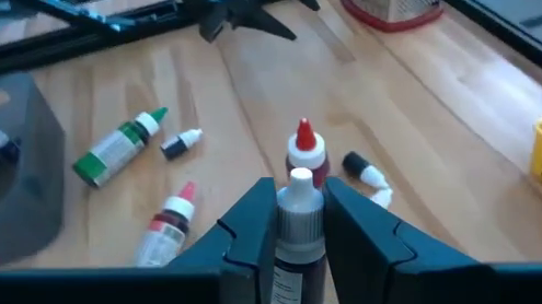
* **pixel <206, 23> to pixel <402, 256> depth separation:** 321 millimeters
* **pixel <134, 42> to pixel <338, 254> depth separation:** 476 millimeters
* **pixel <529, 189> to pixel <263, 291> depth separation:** 251 millimeters
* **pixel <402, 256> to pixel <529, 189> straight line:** 335 millimeters
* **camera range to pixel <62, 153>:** 414 millimeters
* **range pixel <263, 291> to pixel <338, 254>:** 25 millimeters
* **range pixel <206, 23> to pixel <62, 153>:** 226 millimeters
